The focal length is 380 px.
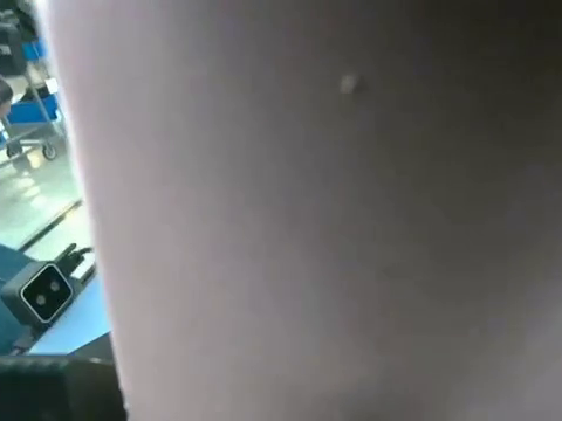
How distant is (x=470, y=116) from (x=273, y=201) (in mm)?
30

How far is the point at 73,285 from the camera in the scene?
1.295 ft

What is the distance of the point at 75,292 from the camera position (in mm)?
394

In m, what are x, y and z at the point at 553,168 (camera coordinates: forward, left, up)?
(0.053, -0.037, 0.006)

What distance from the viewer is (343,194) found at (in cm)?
5.7

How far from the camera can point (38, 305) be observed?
0.35 metres

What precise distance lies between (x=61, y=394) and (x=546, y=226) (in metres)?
0.06

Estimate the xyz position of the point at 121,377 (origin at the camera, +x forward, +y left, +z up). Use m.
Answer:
(0.046, 0.020, -0.020)

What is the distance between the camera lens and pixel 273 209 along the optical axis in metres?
0.06

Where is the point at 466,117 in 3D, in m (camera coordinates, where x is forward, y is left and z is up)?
(0.054, -0.026, 0.013)

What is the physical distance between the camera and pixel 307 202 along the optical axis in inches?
2.27

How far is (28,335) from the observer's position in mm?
360

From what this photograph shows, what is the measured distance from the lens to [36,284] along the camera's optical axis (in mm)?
353

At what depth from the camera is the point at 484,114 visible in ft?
0.18
